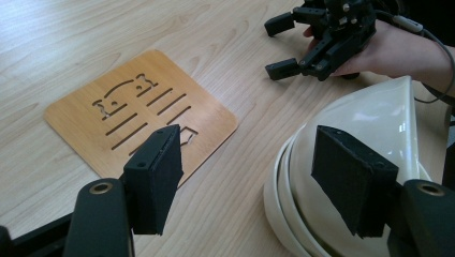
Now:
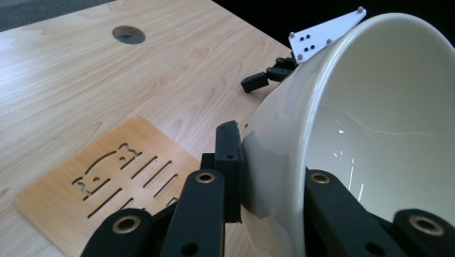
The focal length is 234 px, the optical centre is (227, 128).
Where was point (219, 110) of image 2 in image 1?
[239, 51]
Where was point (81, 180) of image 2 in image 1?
[100, 102]
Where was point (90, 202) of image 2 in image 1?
[108, 123]
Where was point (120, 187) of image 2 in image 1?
[136, 113]
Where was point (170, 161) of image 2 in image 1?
[184, 94]
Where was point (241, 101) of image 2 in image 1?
[263, 44]
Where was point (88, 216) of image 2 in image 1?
[106, 134]
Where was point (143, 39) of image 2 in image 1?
out of view
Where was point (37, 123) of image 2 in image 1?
[61, 49]
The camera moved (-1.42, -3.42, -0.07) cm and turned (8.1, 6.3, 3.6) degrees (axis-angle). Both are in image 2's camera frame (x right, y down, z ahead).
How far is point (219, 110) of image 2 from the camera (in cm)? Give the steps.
Same point in image 1: (239, 51)
Lens distortion: small
With the camera's turn undone = (239, 51) rotated by (-8.1, -6.3, -3.6) degrees = (210, 86)
Parallax in y = 86 - 110 = -24 px
Pixels from centre = 86 - 128 = -42 px
Depth = (focal length · move down - pixels from centre · move ahead) / parallax = (234 · (-3.42) - (-42) · (-0.07)) / (-24) = (-800.28 - 2.94) / (-24) = -803.22 / (-24) = 33.5 cm
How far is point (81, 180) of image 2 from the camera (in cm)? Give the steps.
Same point in image 1: (100, 102)
Lens distortion: small
With the camera's turn undone = (100, 102) rotated by (-8.1, -6.3, -3.6) degrees = (64, 144)
Parallax in y = 144 - 180 = -36 px
Pixels from centre = 144 - 128 = 16 px
Depth = (focal length · move down - pixels from centre · move ahead) / parallax = (234 · (-3.42) - 16 · (-0.07)) / (-36) = (-800.28 - (-1.12)) / (-36) = -799.16 / (-36) = 22.2 cm
